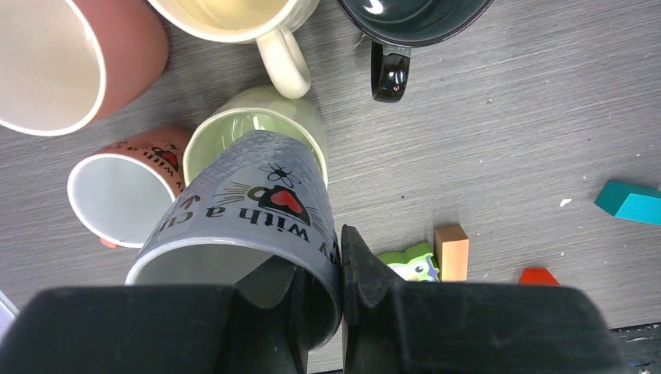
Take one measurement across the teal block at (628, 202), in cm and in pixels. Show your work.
Real size ≈ 3.1 cm
Endpoints: (626, 219), (632, 185)
Apparent size = √((632 − 626)² + (219 − 185)²) = 35 px
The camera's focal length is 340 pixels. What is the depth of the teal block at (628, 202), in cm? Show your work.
Distance from the camera = focal length × real size / apparent size = 340 × 3.1 / 35 = 30.1 cm
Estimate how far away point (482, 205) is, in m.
0.314
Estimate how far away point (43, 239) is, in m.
0.331
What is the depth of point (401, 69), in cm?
18.4
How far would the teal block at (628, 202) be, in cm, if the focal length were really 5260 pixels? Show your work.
Distance from the camera = focal length × real size / apparent size = 5260 × 3.1 / 35 = 465.9 cm
